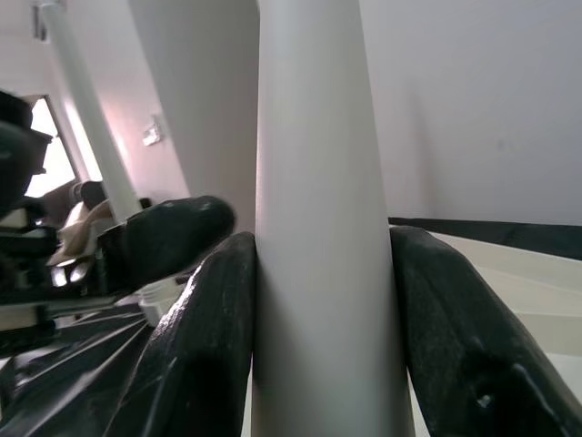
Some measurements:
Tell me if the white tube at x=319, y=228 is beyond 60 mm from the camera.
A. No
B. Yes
B
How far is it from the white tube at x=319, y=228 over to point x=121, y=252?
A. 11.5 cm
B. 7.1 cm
A
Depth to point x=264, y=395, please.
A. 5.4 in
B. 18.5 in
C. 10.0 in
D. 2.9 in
D
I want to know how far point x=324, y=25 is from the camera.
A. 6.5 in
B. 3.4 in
B
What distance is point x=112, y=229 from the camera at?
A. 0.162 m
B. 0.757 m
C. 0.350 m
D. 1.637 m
A
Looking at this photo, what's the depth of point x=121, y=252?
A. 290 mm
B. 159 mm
B
